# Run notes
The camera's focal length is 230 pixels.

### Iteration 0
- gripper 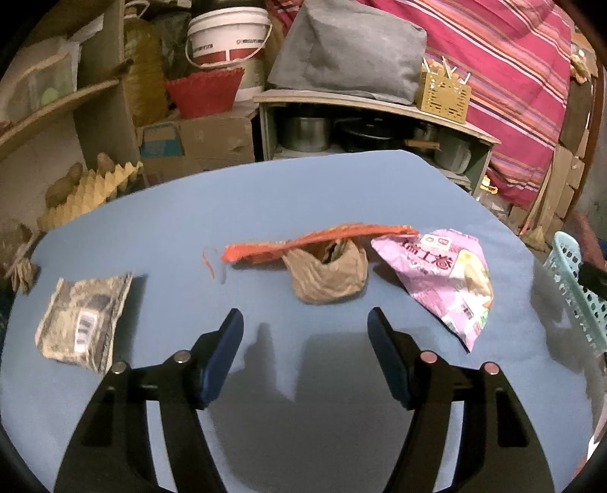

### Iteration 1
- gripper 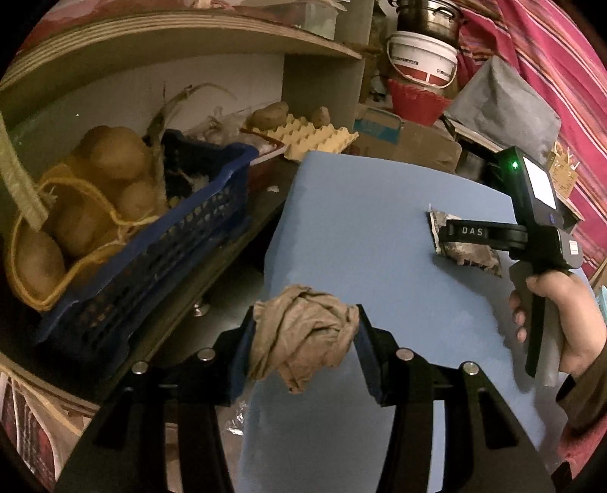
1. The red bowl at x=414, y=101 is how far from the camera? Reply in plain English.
Seen from the camera, the red bowl at x=414, y=101 lies at a depth of 57.2 centimetres.
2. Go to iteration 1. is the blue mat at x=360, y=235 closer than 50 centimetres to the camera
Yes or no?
Yes
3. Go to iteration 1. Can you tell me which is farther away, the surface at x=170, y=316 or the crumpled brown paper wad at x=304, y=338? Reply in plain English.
Of the surface at x=170, y=316 and the crumpled brown paper wad at x=304, y=338, the one farther from the camera is the surface at x=170, y=316.
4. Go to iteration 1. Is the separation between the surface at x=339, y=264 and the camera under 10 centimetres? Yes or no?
No
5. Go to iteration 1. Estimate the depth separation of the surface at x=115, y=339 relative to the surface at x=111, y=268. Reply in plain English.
Along the depth axis, the surface at x=115, y=339 lies beyond the surface at x=111, y=268 by 2.7 centimetres.
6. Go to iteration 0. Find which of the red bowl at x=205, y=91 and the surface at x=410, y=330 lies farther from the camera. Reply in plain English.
Depth comparison of the red bowl at x=205, y=91 and the surface at x=410, y=330: the farther is the red bowl at x=205, y=91.
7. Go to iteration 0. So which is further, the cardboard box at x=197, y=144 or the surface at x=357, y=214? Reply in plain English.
Seen from the camera, of the cardboard box at x=197, y=144 and the surface at x=357, y=214 the further one is the cardboard box at x=197, y=144.
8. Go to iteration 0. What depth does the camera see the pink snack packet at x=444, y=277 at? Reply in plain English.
Looking through the camera, the pink snack packet at x=444, y=277 is about 13.8 centimetres away.
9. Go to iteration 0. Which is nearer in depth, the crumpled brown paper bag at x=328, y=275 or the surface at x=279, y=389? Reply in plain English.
Depth-wise, of the crumpled brown paper bag at x=328, y=275 and the surface at x=279, y=389, the nearer is the surface at x=279, y=389.
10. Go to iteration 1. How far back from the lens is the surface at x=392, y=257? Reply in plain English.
Along the camera's viewing axis, the surface at x=392, y=257 is 23.1 centimetres out.
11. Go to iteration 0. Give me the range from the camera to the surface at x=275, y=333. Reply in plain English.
By my estimate, the surface at x=275, y=333 is 14.4 centimetres from the camera.
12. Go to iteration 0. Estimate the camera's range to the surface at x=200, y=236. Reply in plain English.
The scene depth at the surface at x=200, y=236 is 20.8 centimetres.
